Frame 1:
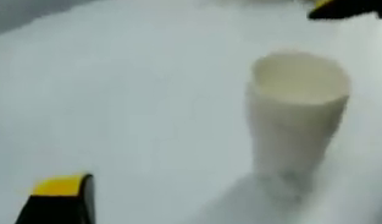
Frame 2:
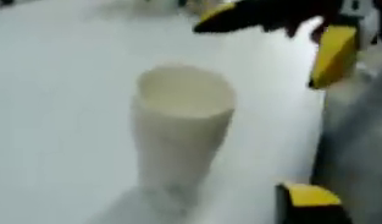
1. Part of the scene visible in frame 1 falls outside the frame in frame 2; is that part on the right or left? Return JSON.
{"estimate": "left"}
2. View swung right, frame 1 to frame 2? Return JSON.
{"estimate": "yes"}
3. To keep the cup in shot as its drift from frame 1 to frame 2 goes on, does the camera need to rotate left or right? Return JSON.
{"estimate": "left"}
